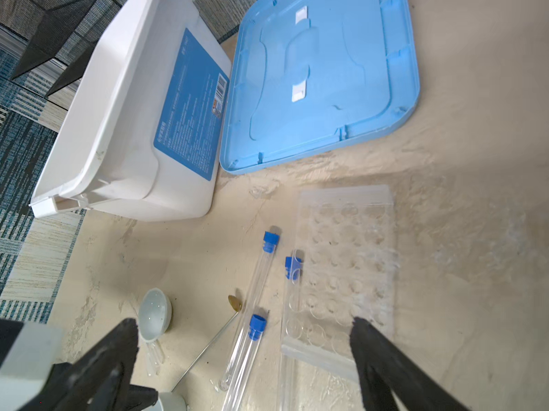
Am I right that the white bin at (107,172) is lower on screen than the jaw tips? no
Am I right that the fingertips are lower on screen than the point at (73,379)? no
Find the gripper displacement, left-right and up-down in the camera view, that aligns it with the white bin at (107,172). 5 in left, then 0 in up
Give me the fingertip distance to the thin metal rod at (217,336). 8 in
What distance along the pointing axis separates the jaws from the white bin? 6 in
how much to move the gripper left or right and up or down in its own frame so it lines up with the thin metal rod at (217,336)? 1 in left, then 7 in down
